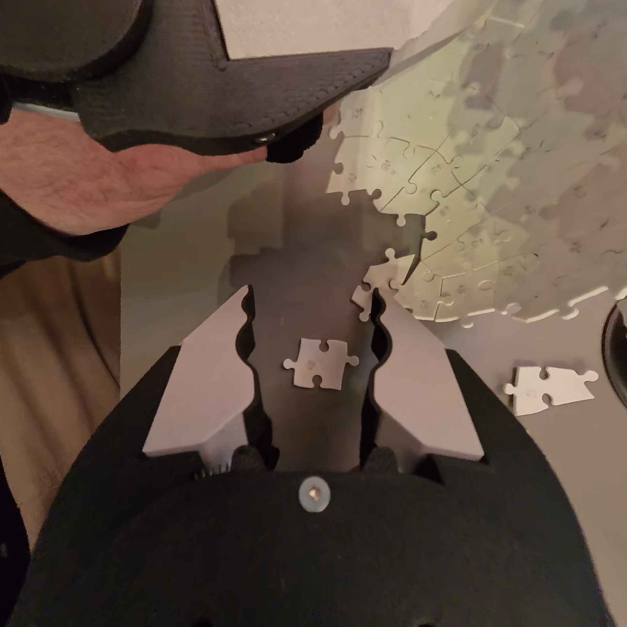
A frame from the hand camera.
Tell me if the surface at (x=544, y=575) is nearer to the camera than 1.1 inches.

no

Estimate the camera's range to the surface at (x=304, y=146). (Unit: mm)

Roughly 97 millimeters from the viewpoint.

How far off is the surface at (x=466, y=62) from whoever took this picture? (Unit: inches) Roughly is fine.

About 4 inches from the camera.

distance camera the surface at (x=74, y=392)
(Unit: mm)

The camera is 161 millimeters from the surface at (x=74, y=392).

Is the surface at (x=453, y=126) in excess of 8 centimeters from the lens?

yes

